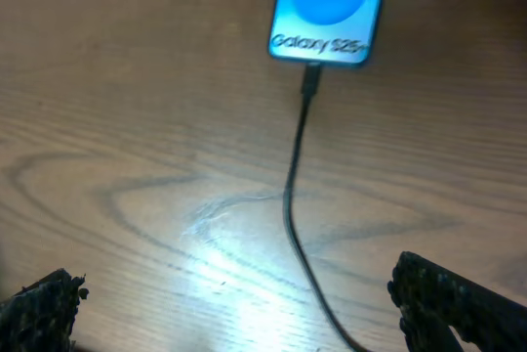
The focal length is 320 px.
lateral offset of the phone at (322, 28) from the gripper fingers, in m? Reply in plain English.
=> Centering the tool tip on the phone at (322, 28) calls for a sideways translation of 0.072 meters to the right.
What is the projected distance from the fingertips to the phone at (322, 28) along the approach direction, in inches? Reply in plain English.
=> Measured along the approach axis, the fingertips are short of the phone at (322, 28) by 7.2 inches.
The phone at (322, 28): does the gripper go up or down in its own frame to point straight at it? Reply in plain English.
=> In the gripper's own frame, pointing straight at the phone at (322, 28) requires the gripper to move up.
